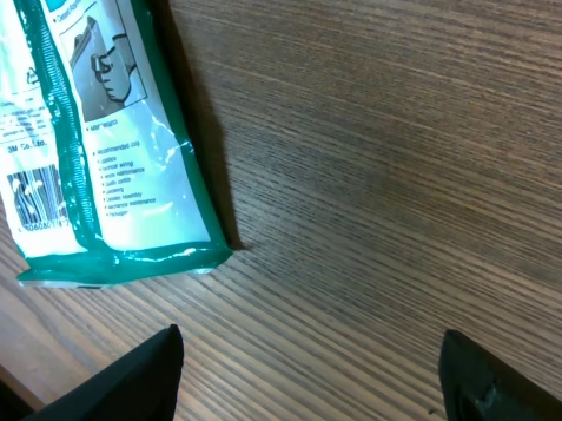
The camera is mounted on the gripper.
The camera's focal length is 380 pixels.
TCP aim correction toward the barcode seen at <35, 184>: Left by 0.139 m, up by 0.003 m.
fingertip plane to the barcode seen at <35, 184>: 0.105 m.
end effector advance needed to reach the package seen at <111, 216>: 0.085 m.
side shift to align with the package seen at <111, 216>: Left by 0.092 m.
